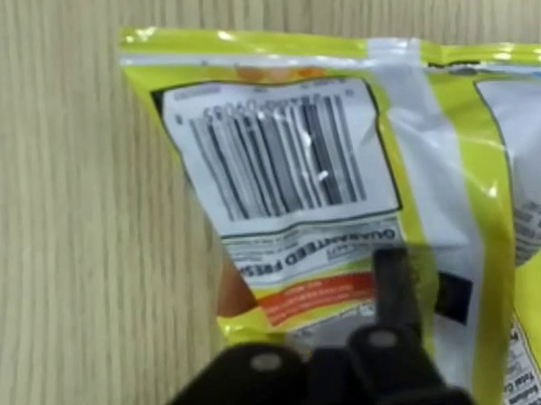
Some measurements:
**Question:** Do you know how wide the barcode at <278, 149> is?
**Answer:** Approximately 3.0 cm.

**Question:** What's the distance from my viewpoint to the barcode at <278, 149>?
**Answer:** Looks like 15.6 cm.

